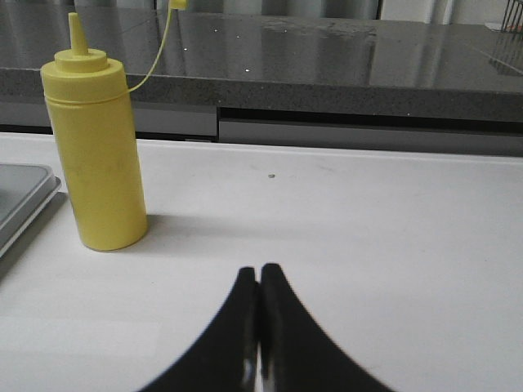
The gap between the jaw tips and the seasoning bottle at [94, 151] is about 245 millimetres.
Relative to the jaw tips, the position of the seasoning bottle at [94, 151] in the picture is higher.
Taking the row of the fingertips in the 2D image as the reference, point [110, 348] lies below it.
